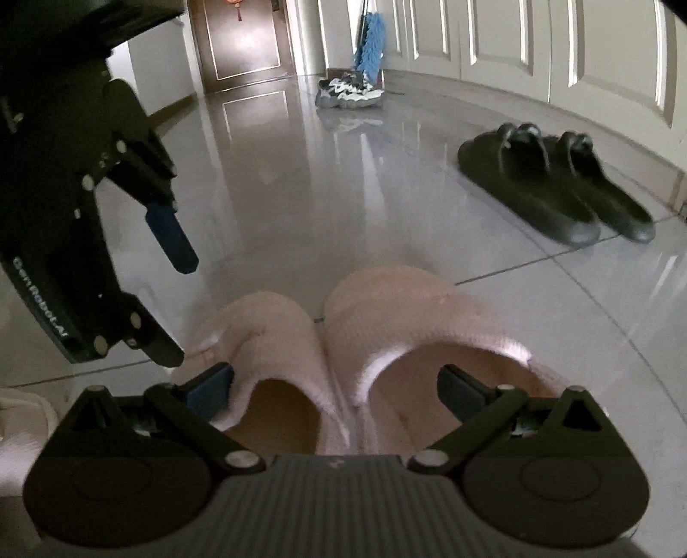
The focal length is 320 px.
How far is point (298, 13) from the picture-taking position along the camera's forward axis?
7.739 ft

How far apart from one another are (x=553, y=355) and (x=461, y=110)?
0.860 metres

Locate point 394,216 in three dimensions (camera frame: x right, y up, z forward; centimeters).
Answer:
(6.0, 7.5, 33.0)

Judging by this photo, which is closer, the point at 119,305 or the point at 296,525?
the point at 296,525

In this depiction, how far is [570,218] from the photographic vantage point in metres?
0.258

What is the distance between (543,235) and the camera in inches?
10.82

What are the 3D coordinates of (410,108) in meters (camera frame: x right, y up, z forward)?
(0.212, 0.521, 0.810)

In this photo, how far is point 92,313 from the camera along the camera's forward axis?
0.106m

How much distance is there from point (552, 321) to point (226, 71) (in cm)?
373.7

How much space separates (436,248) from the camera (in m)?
0.275

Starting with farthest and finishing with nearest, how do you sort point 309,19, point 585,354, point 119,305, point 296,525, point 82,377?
point 309,19
point 82,377
point 585,354
point 119,305
point 296,525

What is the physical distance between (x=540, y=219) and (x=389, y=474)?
1.051 ft

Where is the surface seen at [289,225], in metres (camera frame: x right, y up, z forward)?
(-0.054, 0.069, 0.351)

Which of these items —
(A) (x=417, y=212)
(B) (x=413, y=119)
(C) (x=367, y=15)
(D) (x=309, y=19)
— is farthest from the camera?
(D) (x=309, y=19)

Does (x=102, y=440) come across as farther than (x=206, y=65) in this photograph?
No

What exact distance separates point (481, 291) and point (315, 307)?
12.7 centimetres

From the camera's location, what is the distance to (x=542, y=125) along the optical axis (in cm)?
59.1

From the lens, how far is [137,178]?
15.8 centimetres

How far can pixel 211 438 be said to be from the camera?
6.1cm

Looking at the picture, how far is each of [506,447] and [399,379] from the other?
118mm

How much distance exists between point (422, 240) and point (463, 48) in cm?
87.0

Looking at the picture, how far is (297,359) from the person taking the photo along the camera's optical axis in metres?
0.126

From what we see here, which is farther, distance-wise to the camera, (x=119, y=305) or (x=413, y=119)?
(x=413, y=119)
